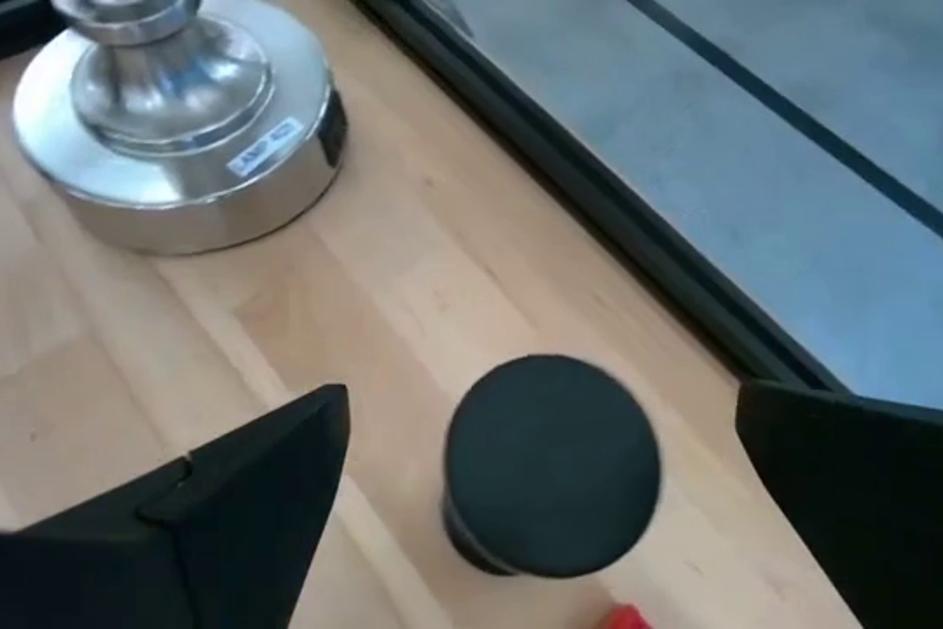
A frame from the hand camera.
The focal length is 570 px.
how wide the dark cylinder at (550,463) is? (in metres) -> 0.046 metres or so.
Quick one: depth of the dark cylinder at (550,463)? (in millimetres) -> About 119 millimetres from the camera.
